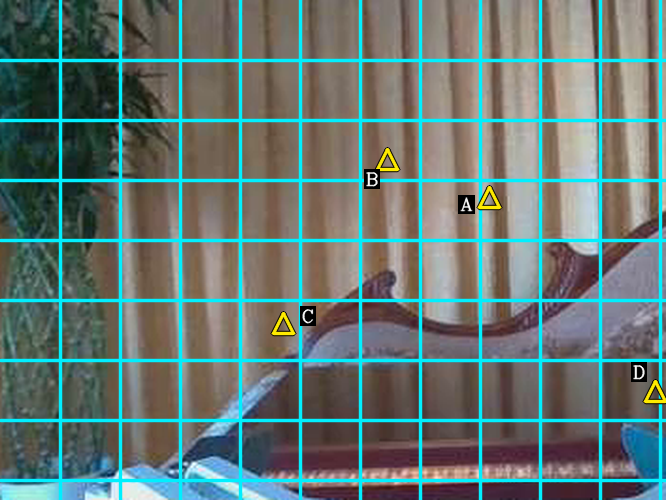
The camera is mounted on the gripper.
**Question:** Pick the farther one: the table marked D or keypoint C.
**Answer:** keypoint C

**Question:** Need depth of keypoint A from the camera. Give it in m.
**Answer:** approximately 2.85 meters

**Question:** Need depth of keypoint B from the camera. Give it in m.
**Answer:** approximately 2.89 meters

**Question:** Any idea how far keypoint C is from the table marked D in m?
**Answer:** approximately 2.14 meters

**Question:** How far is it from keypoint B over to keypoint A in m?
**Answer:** approximately 0.42 meters

